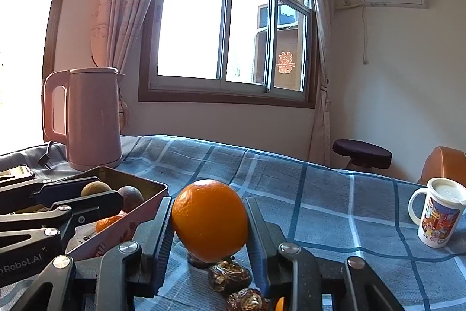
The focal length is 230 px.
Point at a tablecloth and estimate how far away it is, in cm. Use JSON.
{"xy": [334, 216], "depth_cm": 33.8}
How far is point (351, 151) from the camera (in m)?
1.699
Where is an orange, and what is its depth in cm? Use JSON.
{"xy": [210, 220], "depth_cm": 9.2}
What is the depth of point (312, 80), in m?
2.157
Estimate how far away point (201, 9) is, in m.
1.400
